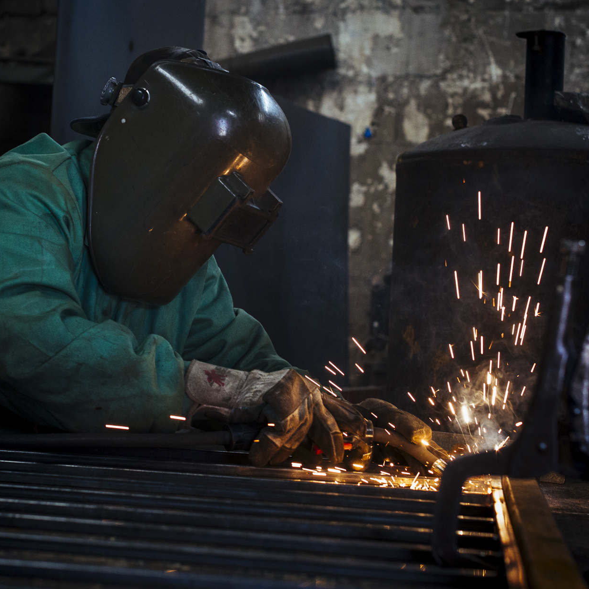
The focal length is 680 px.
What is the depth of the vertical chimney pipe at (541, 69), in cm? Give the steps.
Opposite edges: (542, 30), (538, 119)
Physical size: about 36.1 cm
Apparent size = sqrt((542 - 538)^2 + (119 - 30)^2) = 89 px
Distance from the camera = focal length * physical size / apparent size = 680 * 36.1 / 89 = 275.8 cm
